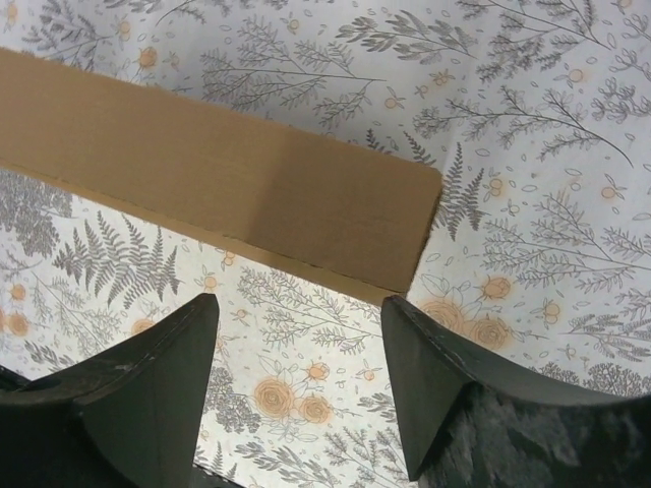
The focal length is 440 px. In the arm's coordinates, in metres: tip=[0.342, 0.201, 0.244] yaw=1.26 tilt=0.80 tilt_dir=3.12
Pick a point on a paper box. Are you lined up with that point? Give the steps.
Paper box: pixel (191, 173)
Where the gripper would land, going straight down: (325, 281)
Offset right in the image: about -0.061 m
Offset up in the image: about 0.047 m
Image right, in the arm's axes = (cos(yaw), sin(yaw)) = (cos(1.26), sin(1.26)) = (0.306, 0.952)
Image up, in the arm's axes = (-sin(yaw), cos(yaw)) = (-0.952, 0.306)
Move = offset right * image right + offset up * image up = -0.061 * (0.306, 0.952) + 0.047 * (-0.952, 0.306) = (-0.063, -0.044) m
Goal = tip + move = (0.342, 0.201) + (-0.063, -0.044) = (0.279, 0.157) m
Length of the move = sqrt((-0.063)^2 + (-0.044)^2) = 0.077 m
Lined up (within 0.02 m)? 0.077 >= 0.02, so no
